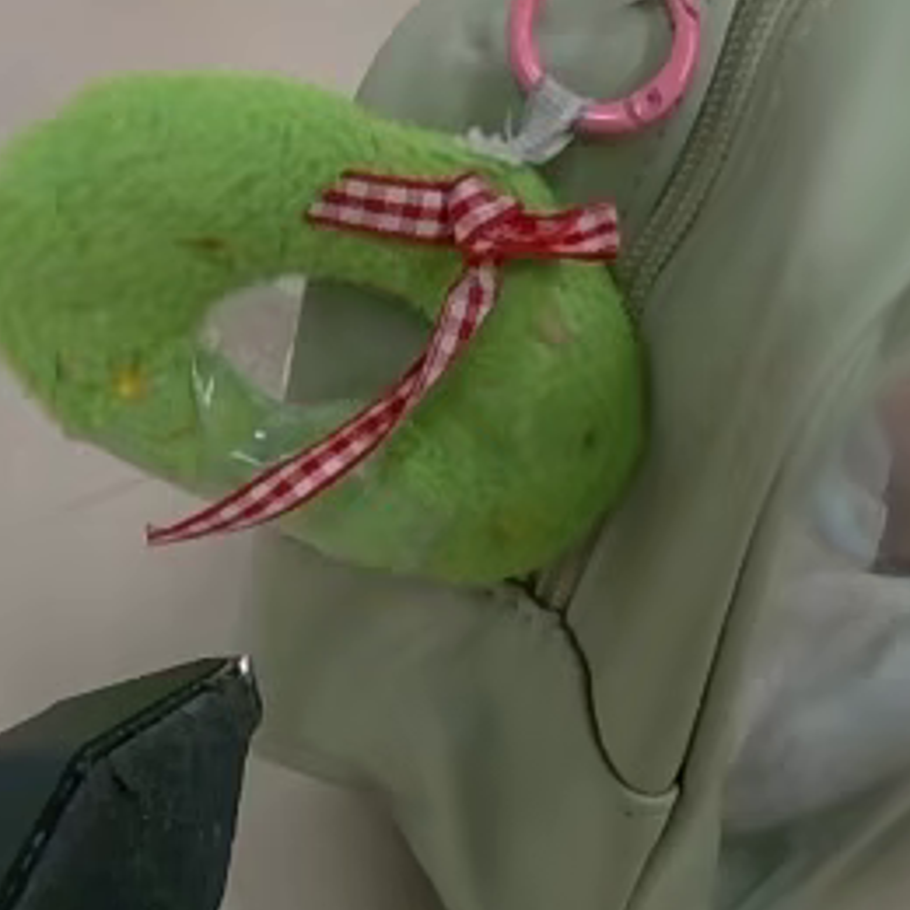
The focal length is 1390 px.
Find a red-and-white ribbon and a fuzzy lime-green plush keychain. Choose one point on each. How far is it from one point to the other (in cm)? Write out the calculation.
Red-and-white ribbon: at (463, 211), depth: about 16.1 cm
Fuzzy lime-green plush keychain: at (169, 194), depth: about 15.8 cm
Gap across the image: about 3.4 cm
Depth gap = 16.1 - 15.8 = 0.3 cm
Total distance = sqrt(gap across the image^2 + depth gap^2) = sqrt(3.4^2 + 0.3^2) = 3.4 cm
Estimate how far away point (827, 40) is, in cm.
16.5
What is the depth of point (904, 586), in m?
0.215
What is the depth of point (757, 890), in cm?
23.8
